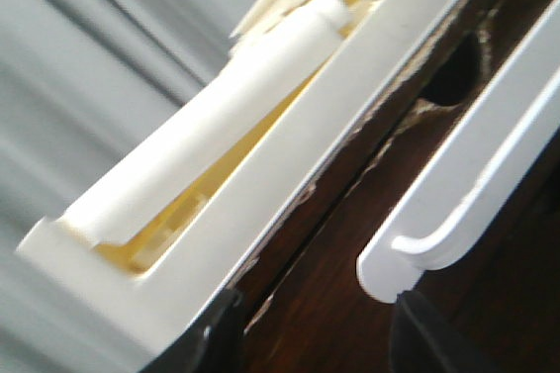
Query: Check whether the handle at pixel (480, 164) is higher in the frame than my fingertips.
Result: yes
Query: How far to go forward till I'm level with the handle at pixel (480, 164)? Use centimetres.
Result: about 11.2 cm
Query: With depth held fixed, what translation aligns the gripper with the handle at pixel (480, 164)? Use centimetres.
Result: right 7.6 cm; up 0.3 cm
